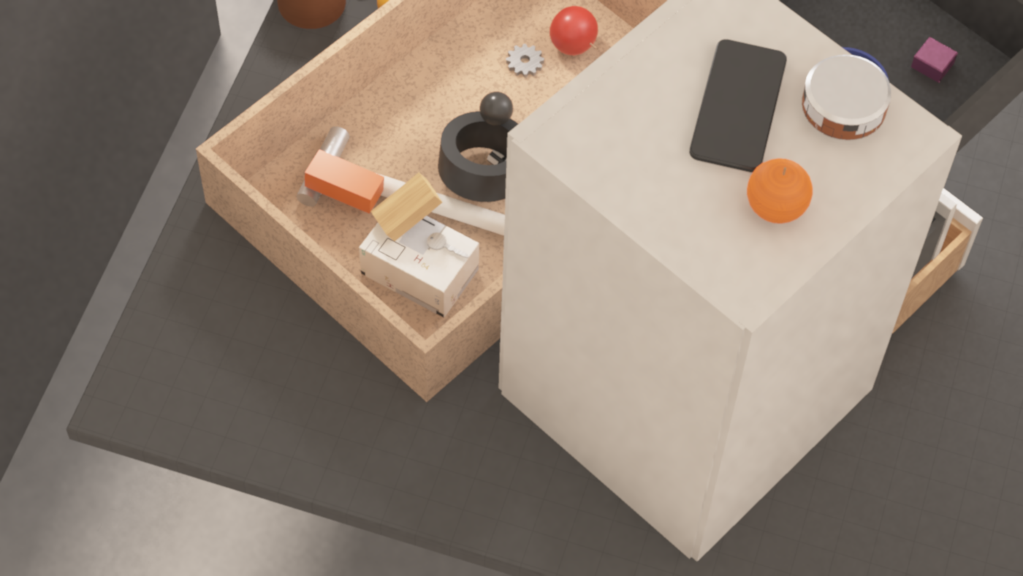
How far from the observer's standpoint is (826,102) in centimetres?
210.0

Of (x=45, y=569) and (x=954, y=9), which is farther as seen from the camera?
(x=45, y=569)

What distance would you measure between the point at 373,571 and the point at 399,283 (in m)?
0.657

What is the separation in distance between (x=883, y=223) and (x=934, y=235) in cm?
34.9

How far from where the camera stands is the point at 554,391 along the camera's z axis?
244.3 cm

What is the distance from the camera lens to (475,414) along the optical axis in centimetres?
255.6

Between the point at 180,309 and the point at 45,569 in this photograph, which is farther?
the point at 45,569

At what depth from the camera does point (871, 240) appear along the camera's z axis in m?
2.121

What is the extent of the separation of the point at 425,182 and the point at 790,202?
67.2 centimetres

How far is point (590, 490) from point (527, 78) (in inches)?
23.56

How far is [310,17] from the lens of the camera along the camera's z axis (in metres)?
2.825

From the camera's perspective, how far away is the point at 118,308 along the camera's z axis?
3.331 metres

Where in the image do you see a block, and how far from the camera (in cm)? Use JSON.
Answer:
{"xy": [344, 181], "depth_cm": 265.2}

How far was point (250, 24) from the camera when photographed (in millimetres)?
3620

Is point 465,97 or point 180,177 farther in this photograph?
point 180,177

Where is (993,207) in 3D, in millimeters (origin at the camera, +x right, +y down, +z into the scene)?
(614, -102, 2723)

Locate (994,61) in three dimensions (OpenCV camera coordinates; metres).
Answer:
(0.527, -0.247, 2.332)

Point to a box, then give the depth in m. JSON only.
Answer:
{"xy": [421, 264], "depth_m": 2.585}

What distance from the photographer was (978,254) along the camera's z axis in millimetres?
2687
